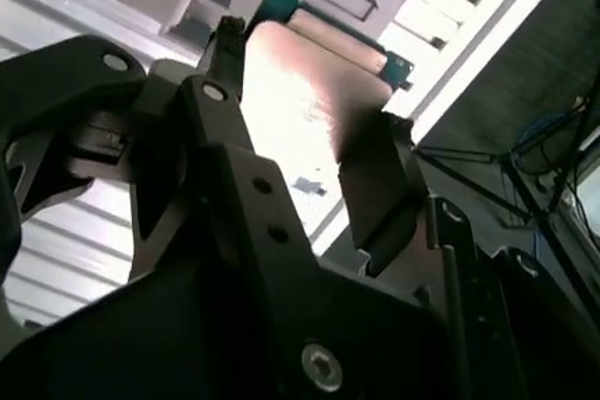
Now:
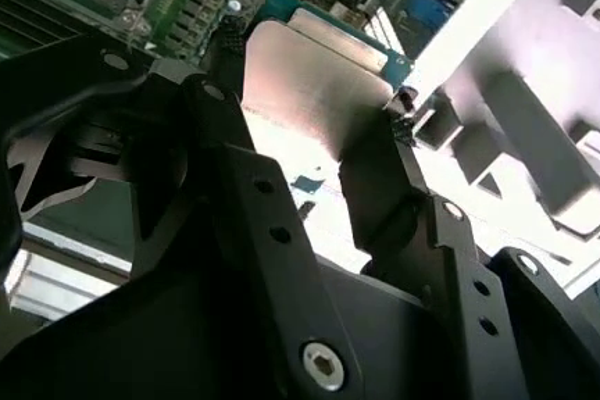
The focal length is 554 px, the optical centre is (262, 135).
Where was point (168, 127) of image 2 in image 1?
on the gripper
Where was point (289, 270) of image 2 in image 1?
on the gripper
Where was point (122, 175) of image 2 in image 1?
on the gripper
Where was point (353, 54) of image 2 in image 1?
moved
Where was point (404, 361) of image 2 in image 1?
on the gripper
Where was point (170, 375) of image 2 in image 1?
on the gripper
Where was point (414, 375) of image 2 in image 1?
on the gripper
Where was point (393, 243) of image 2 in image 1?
on the gripper
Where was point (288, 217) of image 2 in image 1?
on the gripper
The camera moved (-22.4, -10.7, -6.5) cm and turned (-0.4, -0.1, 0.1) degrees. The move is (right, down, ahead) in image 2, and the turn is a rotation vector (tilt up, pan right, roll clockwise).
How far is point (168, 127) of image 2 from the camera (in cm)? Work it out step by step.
In image 1: it moves with the camera, so can't triangulate
Depth ≈ 10.6 cm
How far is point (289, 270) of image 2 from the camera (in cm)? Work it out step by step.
In image 1: it moves with the camera, so can't triangulate
Depth ≈ 7.3 cm
